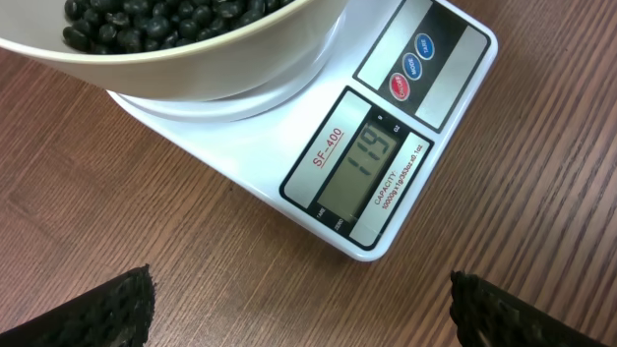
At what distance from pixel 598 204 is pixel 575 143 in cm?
3.7

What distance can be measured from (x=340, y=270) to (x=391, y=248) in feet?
0.099

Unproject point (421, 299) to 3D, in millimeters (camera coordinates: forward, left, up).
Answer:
(169, -60, -67)

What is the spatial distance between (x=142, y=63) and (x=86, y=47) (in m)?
0.083

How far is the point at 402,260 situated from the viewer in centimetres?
17.3

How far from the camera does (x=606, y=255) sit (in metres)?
0.173

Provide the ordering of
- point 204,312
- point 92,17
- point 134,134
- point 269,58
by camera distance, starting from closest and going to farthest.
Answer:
point 269,58 < point 92,17 < point 204,312 < point 134,134

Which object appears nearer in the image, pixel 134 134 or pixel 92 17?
pixel 92 17

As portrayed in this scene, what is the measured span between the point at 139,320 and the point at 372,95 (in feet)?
0.463

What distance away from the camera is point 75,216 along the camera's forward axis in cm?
17.9

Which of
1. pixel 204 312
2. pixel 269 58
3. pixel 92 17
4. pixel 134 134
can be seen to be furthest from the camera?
pixel 134 134

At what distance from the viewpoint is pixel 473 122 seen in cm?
18.8

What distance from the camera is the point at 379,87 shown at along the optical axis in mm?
170

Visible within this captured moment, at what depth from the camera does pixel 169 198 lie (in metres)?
0.181

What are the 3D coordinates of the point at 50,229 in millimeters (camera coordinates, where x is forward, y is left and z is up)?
(178, 144, -31)

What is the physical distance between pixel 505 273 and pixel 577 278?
0.039 m

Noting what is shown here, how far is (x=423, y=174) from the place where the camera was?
166 millimetres

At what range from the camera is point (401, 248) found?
17.4cm

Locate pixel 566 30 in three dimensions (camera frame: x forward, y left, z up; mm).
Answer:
(200, -164, 91)

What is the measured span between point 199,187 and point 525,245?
0.185 m

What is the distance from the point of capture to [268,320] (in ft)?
0.548

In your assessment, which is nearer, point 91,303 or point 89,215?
point 91,303
